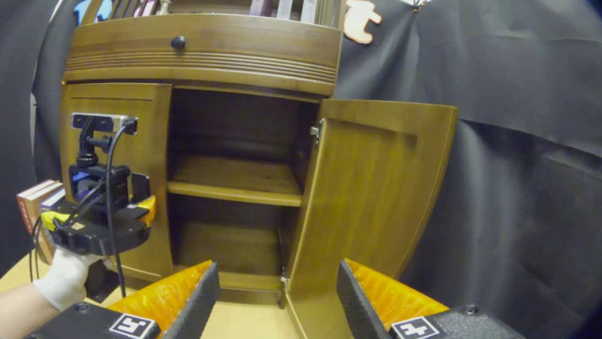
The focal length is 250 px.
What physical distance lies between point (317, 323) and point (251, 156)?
621mm

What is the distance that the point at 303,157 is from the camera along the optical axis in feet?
1.879

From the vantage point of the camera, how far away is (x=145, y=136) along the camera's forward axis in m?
0.396

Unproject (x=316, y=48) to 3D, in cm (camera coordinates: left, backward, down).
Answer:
(-3.2, -40.0, -25.2)

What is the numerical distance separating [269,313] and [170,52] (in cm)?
74.8

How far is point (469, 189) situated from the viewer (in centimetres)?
70.3

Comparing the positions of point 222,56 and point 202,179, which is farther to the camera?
point 202,179

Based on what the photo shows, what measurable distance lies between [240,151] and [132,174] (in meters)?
0.471

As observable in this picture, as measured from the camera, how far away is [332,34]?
39.7 centimetres

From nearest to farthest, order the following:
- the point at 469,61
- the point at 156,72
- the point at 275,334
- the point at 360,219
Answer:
1. the point at 360,219
2. the point at 156,72
3. the point at 275,334
4. the point at 469,61

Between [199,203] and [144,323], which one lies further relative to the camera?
[199,203]

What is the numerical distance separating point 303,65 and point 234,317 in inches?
27.38

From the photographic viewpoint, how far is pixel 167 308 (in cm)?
8.3

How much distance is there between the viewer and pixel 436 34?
0.847 m

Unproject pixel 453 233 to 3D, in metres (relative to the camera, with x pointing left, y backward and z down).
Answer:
(-0.555, -0.739, 0.256)

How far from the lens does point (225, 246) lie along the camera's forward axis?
2.376 ft

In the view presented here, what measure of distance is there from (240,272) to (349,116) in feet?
1.800

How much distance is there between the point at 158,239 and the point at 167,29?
500 millimetres

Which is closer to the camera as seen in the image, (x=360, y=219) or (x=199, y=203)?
(x=360, y=219)

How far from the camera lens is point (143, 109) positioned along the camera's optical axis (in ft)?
1.247

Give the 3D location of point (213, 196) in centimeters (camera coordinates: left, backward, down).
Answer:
(17.5, -46.8, 6.3)

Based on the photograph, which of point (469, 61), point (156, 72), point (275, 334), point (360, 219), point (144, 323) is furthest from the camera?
point (469, 61)

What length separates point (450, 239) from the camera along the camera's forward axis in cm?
74.1
